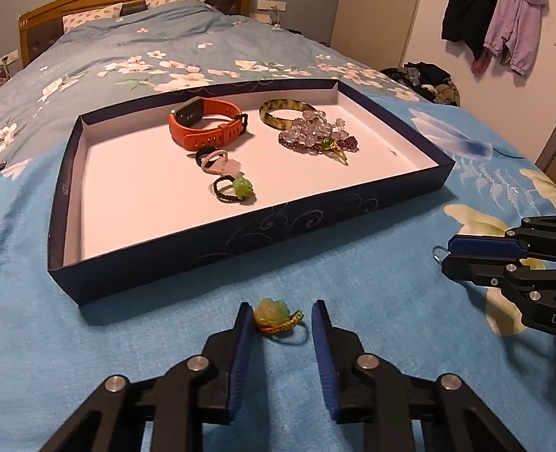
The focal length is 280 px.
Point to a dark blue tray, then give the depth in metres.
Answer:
(233, 237), 0.140 metres

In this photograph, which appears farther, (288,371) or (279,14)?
(279,14)

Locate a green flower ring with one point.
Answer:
(274,316)

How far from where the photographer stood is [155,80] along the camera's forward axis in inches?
17.75

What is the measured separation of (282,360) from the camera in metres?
0.116

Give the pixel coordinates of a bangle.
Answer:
[283,110]

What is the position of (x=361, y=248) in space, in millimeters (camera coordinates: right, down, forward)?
(52, 14, 168)

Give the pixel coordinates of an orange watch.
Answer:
(206, 123)

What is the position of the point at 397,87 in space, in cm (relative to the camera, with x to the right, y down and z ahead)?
(37.8, -44.7, 75.6)

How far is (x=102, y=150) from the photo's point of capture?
212 millimetres

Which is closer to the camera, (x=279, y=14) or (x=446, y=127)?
(x=446, y=127)

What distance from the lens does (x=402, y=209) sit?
200 mm

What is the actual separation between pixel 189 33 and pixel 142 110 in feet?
4.290

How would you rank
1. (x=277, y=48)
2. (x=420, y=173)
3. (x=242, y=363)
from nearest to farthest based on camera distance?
1. (x=242, y=363)
2. (x=420, y=173)
3. (x=277, y=48)

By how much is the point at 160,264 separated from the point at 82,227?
0.078m

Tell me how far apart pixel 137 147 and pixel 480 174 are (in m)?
0.372

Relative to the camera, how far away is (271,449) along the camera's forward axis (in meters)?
0.087

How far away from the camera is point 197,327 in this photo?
0.401 feet

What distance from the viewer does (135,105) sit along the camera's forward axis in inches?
8.90

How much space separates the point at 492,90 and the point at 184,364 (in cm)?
182.8

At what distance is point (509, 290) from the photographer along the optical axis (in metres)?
0.110
